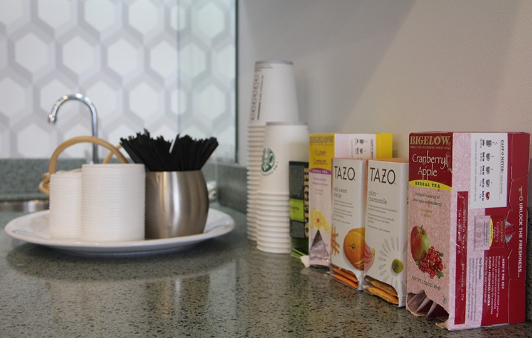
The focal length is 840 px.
<question>how wide would u say the stainless steel cup located at <175, 203> is
[inches] Tell me briefly.</question>
<answer>Probably around 3.6 in.</answer>
<question>How long is the bigelow cranberry apple tea box located at <467, 228> at its longest point? [inches] Tell me briefly.</question>
<answer>Estimated 7.1 in.</answer>
<question>Measure the straight-line distance from the stainless steel cup located at <175, 203> to the bigelow cranberry apple tea box located at <467, 228>. [inches] Tell me briefly.</question>
<answer>My estimate is 16.6 in.</answer>
<question>What depth does the camera see the bigelow cranberry apple tea box located at <467, 228> at? [inches] Tell me briefly.</question>
<answer>The camera is 30.4 in from the bigelow cranberry apple tea box located at <467, 228>.</answer>
